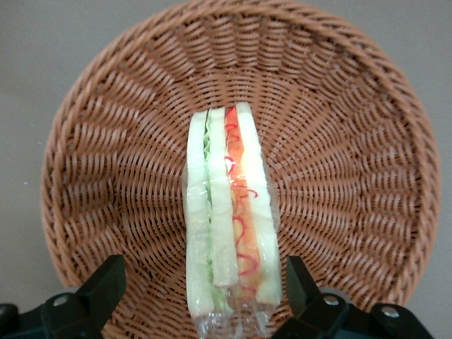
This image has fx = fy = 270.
Input: Which vertical line of a 3x3 composition grid lies closer to the round reddish-brown wicker basket @ [339, 141]: left or right?
Output: right
Input: In a top-bottom mirrored copy of this photo, which side shows the round reddish-brown wicker basket @ [339, 141], right or left?
Output: right
